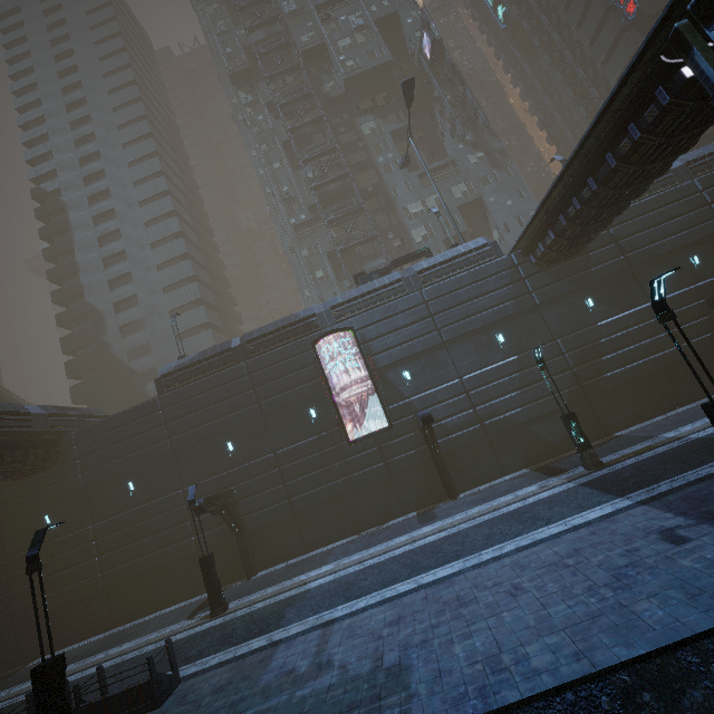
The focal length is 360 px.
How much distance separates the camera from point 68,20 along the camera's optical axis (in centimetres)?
5031

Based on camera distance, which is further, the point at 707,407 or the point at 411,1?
the point at 411,1

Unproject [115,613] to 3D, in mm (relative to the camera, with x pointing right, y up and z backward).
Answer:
(-14028, -14870, -20734)

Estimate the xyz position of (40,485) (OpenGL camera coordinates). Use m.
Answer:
(-19.92, -8.12, -22.48)

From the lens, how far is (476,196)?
38.7 metres

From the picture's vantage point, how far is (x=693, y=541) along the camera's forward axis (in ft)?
25.9

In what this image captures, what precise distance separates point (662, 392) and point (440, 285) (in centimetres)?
1374

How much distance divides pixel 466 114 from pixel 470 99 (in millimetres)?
2087

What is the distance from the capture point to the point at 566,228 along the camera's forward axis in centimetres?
1802

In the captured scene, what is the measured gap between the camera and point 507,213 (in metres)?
38.0

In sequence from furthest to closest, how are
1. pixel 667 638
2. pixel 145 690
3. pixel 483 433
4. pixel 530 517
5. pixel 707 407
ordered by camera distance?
1. pixel 483 433
2. pixel 530 517
3. pixel 145 690
4. pixel 707 407
5. pixel 667 638

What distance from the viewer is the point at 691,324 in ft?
66.7

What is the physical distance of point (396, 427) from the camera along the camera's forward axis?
2092 centimetres

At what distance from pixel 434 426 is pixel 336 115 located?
4034 cm

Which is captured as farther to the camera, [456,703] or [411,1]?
[411,1]

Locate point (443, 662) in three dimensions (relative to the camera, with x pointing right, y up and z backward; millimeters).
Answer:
(1748, -6170, -7219)

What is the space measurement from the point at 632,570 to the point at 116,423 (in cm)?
2608

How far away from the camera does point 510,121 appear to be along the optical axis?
67.9m

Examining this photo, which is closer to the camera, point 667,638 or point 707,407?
point 667,638

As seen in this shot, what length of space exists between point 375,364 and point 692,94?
16.4 meters

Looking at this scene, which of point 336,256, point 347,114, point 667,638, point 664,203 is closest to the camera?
point 667,638

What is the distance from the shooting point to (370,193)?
132ft

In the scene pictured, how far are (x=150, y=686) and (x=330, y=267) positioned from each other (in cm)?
3471
